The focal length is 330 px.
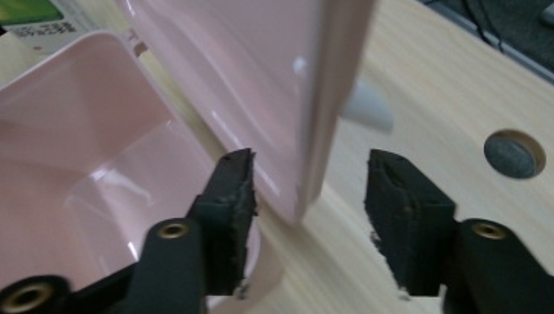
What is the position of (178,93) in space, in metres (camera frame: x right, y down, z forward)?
(-0.110, -0.071, 0.373)

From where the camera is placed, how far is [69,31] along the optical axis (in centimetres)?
40.0

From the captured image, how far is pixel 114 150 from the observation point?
345 millimetres

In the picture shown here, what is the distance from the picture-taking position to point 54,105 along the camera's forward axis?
0.268 meters

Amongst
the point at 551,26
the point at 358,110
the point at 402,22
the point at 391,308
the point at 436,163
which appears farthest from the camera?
the point at 551,26

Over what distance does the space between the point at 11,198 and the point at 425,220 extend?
1.072 ft

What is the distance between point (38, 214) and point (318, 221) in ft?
0.827

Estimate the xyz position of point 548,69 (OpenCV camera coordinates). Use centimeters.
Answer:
(84.8, -27.3, 101.2)

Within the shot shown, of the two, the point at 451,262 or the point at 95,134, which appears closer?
the point at 451,262

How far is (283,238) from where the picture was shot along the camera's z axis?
0.290 metres

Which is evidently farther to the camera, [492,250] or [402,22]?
[402,22]

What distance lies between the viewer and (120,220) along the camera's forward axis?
0.321m

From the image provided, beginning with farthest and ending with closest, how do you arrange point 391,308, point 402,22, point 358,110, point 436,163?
point 402,22 → point 358,110 → point 436,163 → point 391,308

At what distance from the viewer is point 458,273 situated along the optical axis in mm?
68

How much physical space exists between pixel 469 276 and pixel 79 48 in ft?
0.930

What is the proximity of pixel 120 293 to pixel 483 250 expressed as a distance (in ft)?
0.231

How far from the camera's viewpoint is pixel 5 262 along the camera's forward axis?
0.243 metres

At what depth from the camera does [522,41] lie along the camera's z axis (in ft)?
3.495

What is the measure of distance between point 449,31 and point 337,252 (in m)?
0.270

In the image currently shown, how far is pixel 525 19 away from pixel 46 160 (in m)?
1.404

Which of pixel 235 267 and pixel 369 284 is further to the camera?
pixel 369 284

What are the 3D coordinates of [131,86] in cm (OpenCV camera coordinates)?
(-13.1, -6.4, 29.9)

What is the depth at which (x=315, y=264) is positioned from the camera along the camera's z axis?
27.7 centimetres
